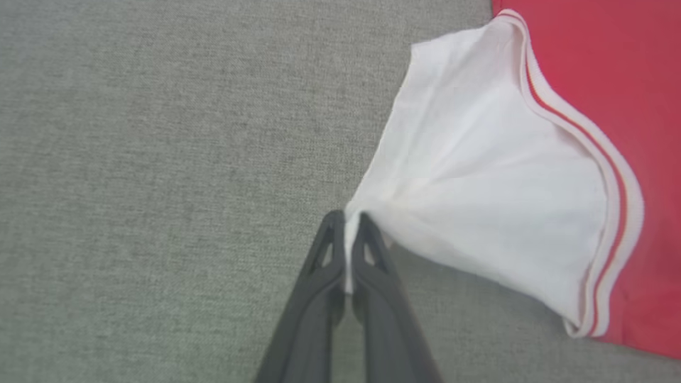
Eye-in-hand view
Prompt: Point (236, 40) — depth? A rough figure will do.
Response: 175 millimetres.

Prompt: Point (52, 330) — depth? A rough figure will do.
Response: 125 millimetres.

Prompt: Point (476, 273) — depth? A rough figure will do.
Response: 133 millimetres.

Prompt: Point (645, 343) — depth? A rough figure will do.
Response: 130 millimetres.

Prompt: Point (530, 247) — depth? A rough figure will do.
Response: 132 millimetres.

Prompt: Point (679, 130) — depth? A rough figure will do.
Response: 160 millimetres.

Prompt: depth of point (557, 230)
A rough figure will do.
Response: Around 133 millimetres.

Prompt: Work out how far point (679, 130) is from point (530, 247). A rough figure will do.
Response: Roughly 113 millimetres.

